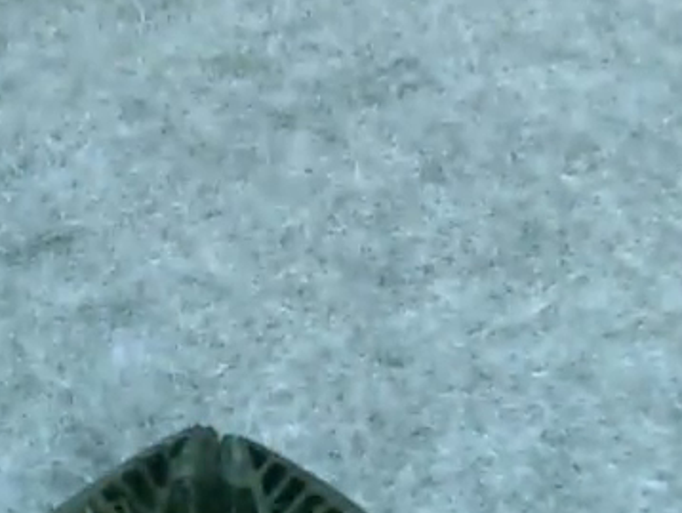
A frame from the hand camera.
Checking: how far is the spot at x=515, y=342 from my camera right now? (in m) roughly 0.162 m
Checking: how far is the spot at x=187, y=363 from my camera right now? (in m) roughly 0.161 m
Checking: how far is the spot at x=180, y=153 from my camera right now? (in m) roughly 0.180 m
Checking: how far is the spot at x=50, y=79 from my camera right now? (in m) roughly 0.187 m
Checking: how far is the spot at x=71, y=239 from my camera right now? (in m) roughly 0.172 m
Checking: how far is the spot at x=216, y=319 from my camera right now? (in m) roughly 0.165 m
